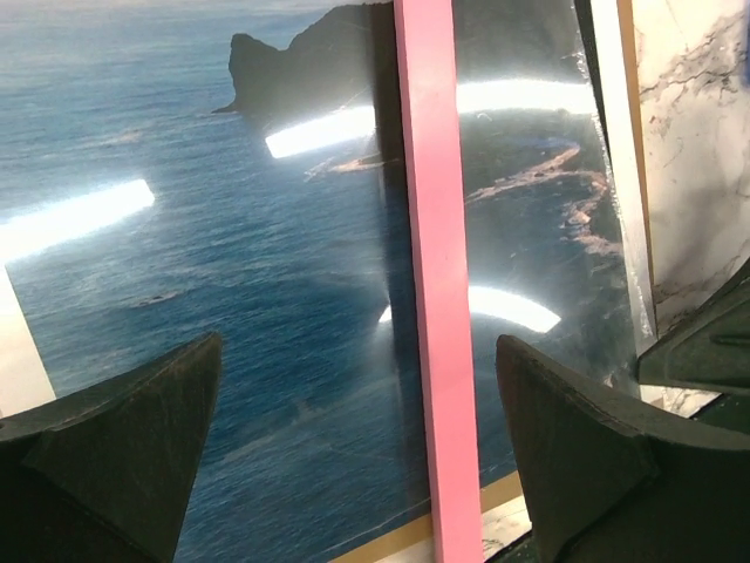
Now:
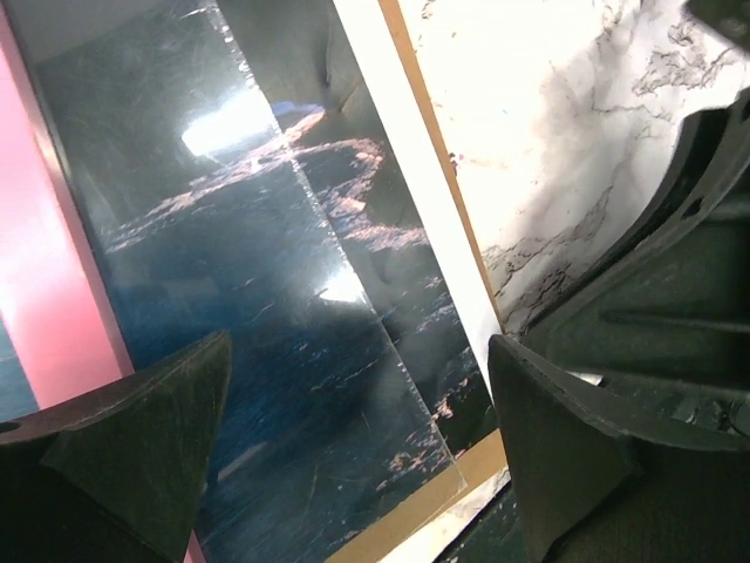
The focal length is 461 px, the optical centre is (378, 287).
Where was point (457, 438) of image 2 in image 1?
hidden
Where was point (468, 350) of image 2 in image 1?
[633, 343]
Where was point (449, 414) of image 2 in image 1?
hidden
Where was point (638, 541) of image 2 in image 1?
on the gripper
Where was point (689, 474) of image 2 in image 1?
on the gripper
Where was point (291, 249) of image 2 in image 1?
[541, 239]
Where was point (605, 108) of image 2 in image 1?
out of view
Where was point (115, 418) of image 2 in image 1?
on the gripper
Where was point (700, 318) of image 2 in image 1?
out of view
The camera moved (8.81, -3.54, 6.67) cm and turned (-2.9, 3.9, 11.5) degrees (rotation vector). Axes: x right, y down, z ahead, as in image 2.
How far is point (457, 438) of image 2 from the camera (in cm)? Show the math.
Same point in image 1: hidden, so can't triangulate
Estimated depth: about 19.8 cm
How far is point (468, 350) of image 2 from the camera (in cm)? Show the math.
Same point in image 1: (633, 343)
Lens distortion: small
Without the rotation = (633, 343) rotated by (2.9, -3.9, -11.5) degrees = (597, 271)
Shift in x = 597 - 468 = 129 px
Pixels from centre = 597 - 378 = 219 px
Depth = (focal length * move right - pixels from centre * move ahead) / shift = (461 * 8.81 - 219 * 6.67) / 129 = (4061.41 - 1460.73) / 129 = 2600.68 / 129 = 20.2 cm
